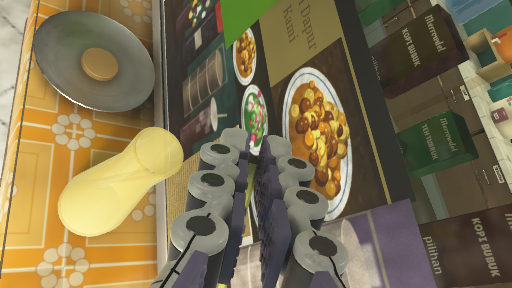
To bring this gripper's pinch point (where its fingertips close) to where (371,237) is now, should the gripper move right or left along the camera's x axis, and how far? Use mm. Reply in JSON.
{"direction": "right", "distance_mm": 92}

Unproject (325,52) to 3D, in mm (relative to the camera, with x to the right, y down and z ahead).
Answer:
(68, -90, 344)

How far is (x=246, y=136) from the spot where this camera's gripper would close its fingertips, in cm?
1.6

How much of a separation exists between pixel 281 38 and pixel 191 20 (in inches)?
9.72

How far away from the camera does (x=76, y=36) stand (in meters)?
0.601

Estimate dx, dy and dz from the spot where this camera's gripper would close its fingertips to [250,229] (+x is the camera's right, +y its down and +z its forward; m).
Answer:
(-0.005, 0.083, 0.239)

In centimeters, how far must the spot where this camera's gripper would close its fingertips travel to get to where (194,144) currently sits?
37.4

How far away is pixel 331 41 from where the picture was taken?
340 mm

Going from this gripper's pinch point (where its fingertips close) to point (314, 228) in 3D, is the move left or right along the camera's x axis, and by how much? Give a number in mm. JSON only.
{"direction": "right", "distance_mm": 20}

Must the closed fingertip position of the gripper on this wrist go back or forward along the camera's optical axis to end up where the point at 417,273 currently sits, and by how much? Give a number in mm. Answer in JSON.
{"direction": "forward", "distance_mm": 94}

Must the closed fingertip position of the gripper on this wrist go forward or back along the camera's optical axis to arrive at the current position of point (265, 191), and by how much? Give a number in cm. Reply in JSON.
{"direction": "back", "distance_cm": 1.9}

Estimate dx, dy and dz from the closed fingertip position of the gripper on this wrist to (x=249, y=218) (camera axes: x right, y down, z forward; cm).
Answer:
(-0.6, 7.2, 24.4)

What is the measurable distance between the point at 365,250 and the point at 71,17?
1.941 feet

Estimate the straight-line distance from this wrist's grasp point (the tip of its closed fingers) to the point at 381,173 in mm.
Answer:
164

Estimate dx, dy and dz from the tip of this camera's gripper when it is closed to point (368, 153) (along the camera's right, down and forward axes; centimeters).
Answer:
(9.5, -0.4, 14.0)

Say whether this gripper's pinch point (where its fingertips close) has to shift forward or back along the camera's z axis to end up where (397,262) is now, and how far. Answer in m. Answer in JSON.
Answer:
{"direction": "forward", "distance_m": 0.106}

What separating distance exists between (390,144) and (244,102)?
206 mm

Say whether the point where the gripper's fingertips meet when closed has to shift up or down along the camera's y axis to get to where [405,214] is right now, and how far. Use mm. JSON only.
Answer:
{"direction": "down", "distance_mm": 40}

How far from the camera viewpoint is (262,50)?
1.387 feet

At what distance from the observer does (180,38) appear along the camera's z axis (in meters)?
0.607
